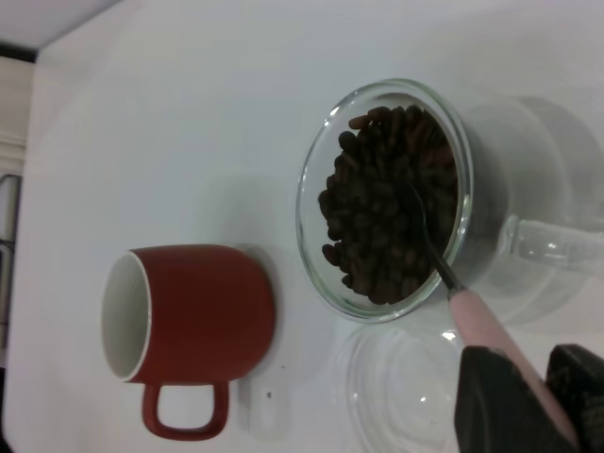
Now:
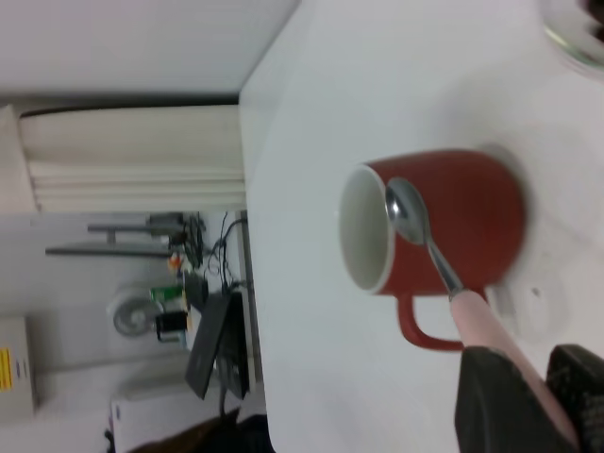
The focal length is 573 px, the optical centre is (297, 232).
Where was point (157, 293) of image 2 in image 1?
out of view
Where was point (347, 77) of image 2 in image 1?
[153, 108]
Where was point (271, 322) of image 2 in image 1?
[27, 310]
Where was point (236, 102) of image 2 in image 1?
[32, 60]
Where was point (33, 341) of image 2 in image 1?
out of view
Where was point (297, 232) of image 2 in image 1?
[73, 233]
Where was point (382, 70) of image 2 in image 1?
[186, 122]
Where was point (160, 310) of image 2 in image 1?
out of view
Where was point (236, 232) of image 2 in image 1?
[9, 185]
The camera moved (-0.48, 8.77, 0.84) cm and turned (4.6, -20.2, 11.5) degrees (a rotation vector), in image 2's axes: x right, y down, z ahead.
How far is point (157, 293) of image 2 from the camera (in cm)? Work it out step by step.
Same point in image 1: out of view, so can't triangulate
Depth: about 258.2 cm
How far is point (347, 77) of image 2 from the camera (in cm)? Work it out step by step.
Same point in image 1: (153, 108)
Lens distortion: small
Without the rotation = (153, 108) rotated by (-4.6, 20.2, -11.5) degrees = (341, 168)
Shift in y = 168 - 77 = 91 px
Pixels from centre = 168 - 232 = -64 px
Depth = (focal length * move down - pixels from centre * move ahead) / shift = (573 * 8.77 - (-64) * 0.84) / 91 = (5025.21 - (-53.76)) / 91 = 5078.97 / 91 = 55.8 cm
